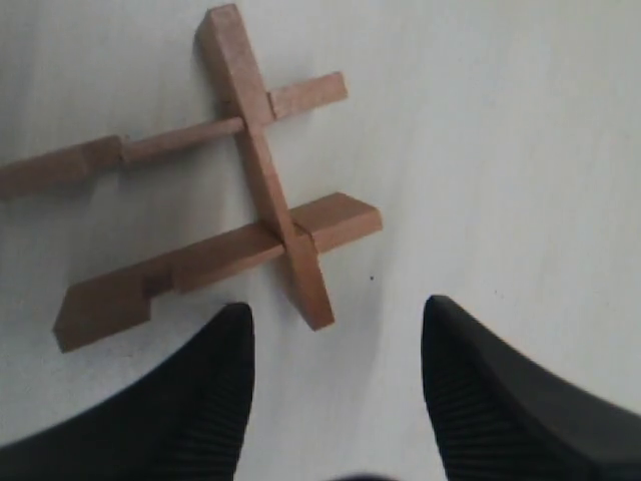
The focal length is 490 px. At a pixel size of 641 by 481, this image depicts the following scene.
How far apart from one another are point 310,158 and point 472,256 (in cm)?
6.6

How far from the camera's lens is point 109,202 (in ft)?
0.404

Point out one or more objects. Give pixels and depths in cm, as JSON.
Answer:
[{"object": "lattice puzzle", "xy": [266, 180], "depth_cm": 11.3}]

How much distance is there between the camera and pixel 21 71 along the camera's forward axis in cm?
11.3

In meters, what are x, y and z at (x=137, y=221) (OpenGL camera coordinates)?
(-0.046, 0.000, -0.126)

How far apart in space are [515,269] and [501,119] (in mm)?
52

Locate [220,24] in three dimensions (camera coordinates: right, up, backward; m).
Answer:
(-0.021, 0.041, -0.103)

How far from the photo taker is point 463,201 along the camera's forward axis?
159 mm

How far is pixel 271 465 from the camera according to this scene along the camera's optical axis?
6.00 inches

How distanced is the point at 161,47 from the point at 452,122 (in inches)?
3.40

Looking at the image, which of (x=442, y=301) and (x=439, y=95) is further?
(x=439, y=95)

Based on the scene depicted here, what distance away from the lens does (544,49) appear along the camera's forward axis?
16.1 cm

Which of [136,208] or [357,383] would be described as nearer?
[136,208]

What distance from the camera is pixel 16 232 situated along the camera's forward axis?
0.385 ft

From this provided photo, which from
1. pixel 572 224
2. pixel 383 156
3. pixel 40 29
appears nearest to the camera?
pixel 40 29

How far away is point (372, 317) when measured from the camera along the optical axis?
155 millimetres

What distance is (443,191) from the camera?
156 millimetres
